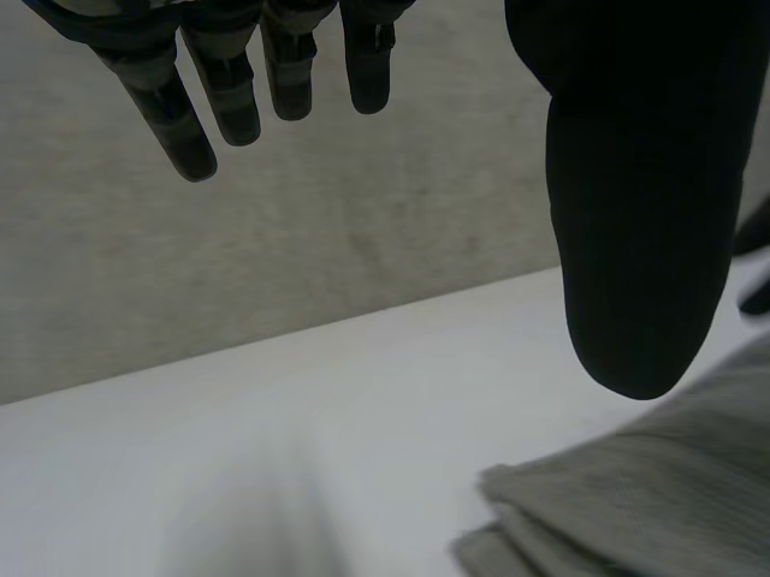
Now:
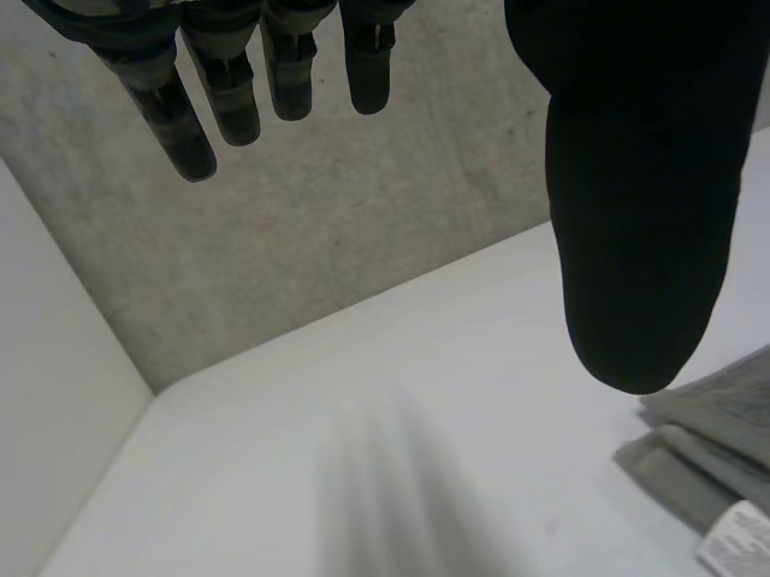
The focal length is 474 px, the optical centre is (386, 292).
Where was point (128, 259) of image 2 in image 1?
out of view
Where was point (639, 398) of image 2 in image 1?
[486, 483]
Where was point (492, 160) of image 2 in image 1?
[378, 229]
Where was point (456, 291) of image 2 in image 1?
[319, 353]
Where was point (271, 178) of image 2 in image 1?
[135, 197]
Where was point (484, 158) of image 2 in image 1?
[370, 225]
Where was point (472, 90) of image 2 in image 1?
[368, 158]
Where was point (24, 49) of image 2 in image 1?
out of view
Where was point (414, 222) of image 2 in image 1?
[289, 276]
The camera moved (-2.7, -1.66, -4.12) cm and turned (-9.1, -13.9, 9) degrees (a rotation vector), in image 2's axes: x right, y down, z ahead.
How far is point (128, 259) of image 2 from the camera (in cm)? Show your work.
Match in image 1: out of view, so can't triangulate
Depth by eye ≈ 68.2 cm
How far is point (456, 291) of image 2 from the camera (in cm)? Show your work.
Match in image 1: (319, 353)
Lens distortion: small
Without the rotation = (319, 353) rotated by (9.1, 13.9, -9) degrees = (439, 278)
Disparity in x = 439 - 456 = -17 px
Pixels from centre = 439 - 386 = 53 px
Depth = (focal length · move right - pixels from centre · move ahead) / disparity = (474 · (-2.7) - 53 · (-4.12)) / (-17) = (-1279.8 - (-218.36)) / (-17) = -1061.44 / (-17) = 62.4 cm
